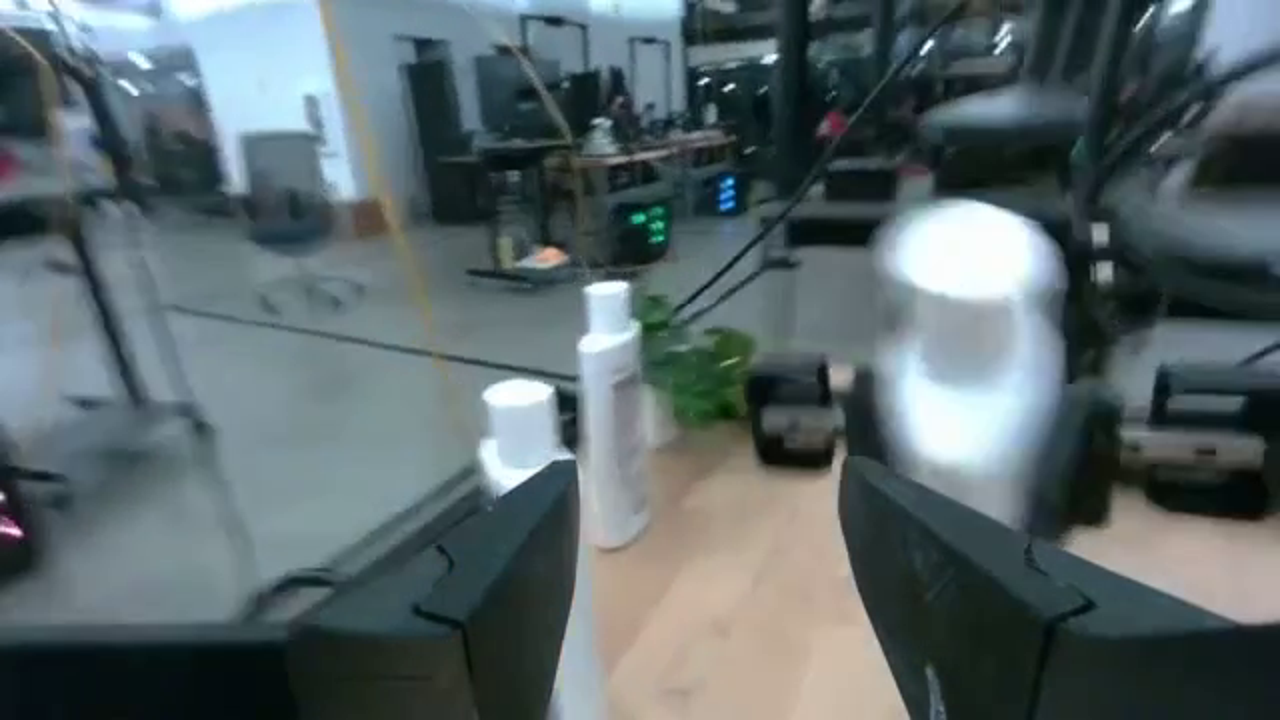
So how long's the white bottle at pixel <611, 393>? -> Based on the photo, the length of the white bottle at pixel <611, 393> is estimated at 18.2cm.
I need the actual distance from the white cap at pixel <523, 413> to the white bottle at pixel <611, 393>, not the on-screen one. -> From the white cap at pixel <523, 413> to the white bottle at pixel <611, 393> it is 16.0cm.
